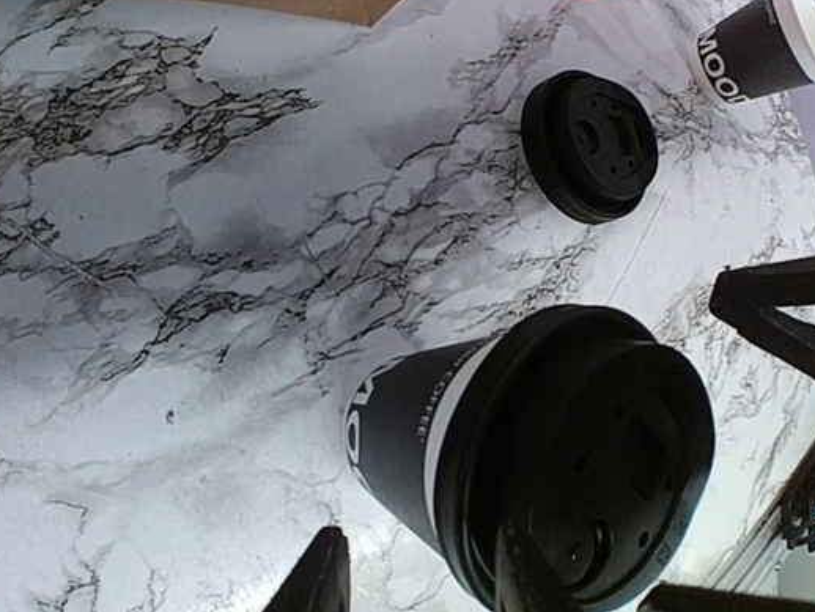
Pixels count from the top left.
Panning which way, right or left, would carry the cup out of view before it ever reaches the centre?
Left
In top-left-origin pixel coordinates, would checking whether the y of the cup is below the y of the black lid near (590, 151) numerically return true?
Yes
Suppose the image were accidentally flipped top-to-bottom. On which side of centre would the black lid then be, right or left?
Right
Should I tell a person facing the camera to turn to their left from the cup to find the black lid?
No
If you rotated this photo by 180 degrees, would the cup be the lower of the two, compared with the black lid?
Yes
